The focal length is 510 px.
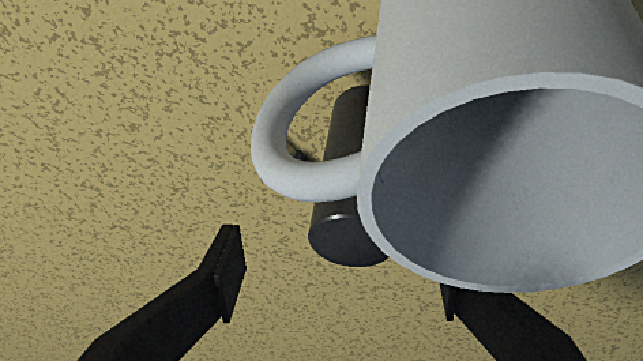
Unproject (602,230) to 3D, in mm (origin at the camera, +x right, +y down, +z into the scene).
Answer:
(66, 12, 115)

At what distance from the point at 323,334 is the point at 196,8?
25.1cm

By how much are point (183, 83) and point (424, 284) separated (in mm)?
174

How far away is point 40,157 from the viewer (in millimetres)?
254

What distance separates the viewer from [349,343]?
1.200 ft

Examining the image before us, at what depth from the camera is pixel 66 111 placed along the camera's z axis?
22.8cm

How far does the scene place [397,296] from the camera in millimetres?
307

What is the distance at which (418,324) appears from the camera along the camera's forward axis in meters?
0.33

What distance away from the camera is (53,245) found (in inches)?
12.45

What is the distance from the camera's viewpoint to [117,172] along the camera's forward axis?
0.835ft

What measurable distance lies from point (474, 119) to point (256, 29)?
0.08 meters

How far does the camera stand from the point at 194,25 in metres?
0.18

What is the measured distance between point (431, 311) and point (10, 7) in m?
0.26

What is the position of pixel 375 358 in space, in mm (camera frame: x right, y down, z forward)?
(41, 135, 379)
